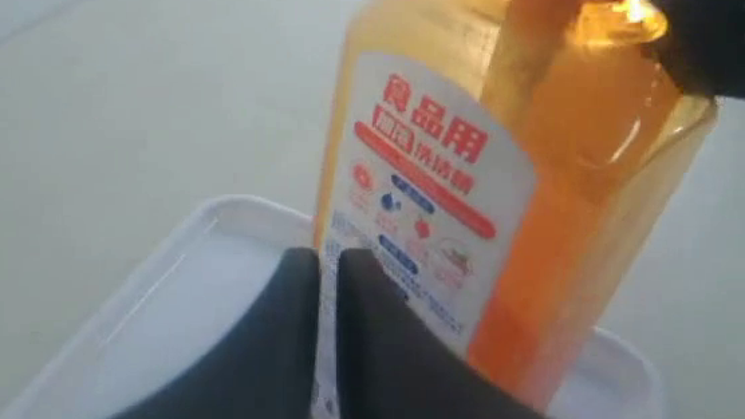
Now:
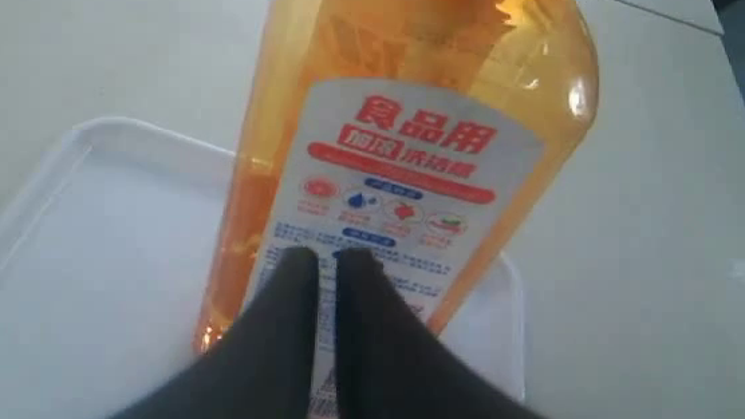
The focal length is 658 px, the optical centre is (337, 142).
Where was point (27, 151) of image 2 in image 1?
[158, 224]
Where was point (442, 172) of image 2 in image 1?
moved
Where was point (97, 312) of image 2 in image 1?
hidden
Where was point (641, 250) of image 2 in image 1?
out of view
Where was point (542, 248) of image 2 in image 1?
[687, 350]
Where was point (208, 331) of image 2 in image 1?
hidden
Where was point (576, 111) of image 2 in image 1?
moved
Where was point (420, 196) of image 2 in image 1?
moved
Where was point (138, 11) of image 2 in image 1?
[267, 106]
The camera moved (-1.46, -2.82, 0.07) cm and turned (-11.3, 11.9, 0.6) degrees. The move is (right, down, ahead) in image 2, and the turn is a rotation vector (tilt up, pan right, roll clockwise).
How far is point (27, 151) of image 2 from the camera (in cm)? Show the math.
In image 1: (158, 224)
Lens distortion: small
With the camera's turn undone = (158, 224) rotated by (11.3, -11.9, -0.6) degrees = (1, 97)
Disparity in y = 97 - 151 = -54 px
Pixels from centre = 97 - 142 = -45 px
Depth = (focal length · move down - pixels from centre · move ahead) / disparity = (658 · (-2.82) - (-45) · 0.07) / (-54) = (-1855.56 - (-3.15)) / (-54) = -1852.41 / (-54) = 34.3 cm
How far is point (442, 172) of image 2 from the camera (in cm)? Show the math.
In image 1: it moved, so can't triangulate
Depth by eye ≈ 17.0 cm
